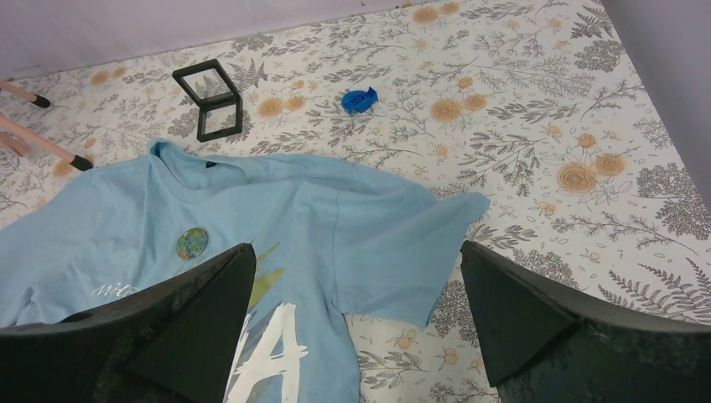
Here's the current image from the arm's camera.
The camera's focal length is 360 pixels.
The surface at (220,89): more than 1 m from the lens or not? No.
